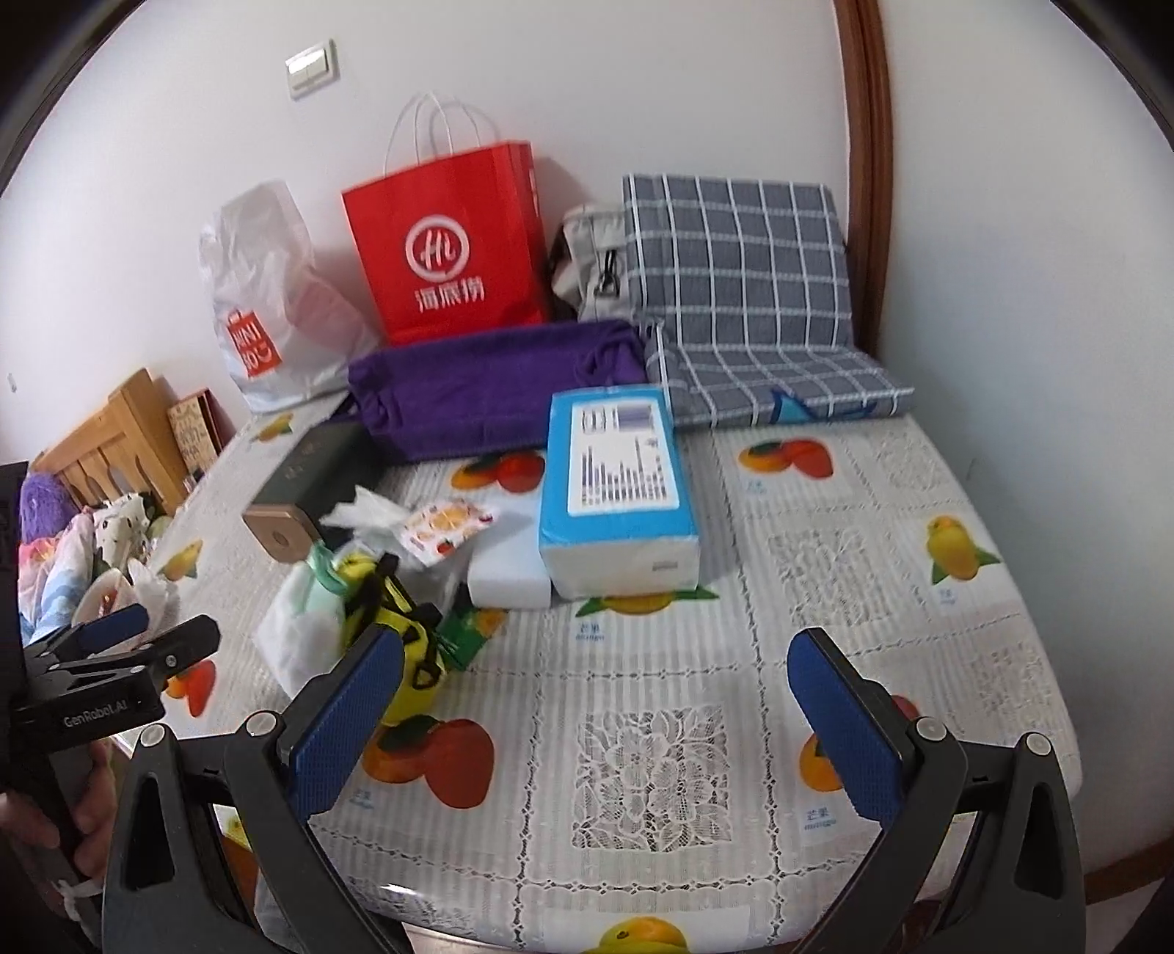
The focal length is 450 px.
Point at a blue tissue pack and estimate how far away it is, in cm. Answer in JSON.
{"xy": [616, 483], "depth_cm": 27.0}
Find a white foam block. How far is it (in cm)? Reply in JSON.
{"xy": [509, 569], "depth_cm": 26.4}
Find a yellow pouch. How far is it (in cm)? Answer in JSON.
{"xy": [416, 695], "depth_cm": 22.1}
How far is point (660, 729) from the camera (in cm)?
21.4
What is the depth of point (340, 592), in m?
0.223
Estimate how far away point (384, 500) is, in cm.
31.2
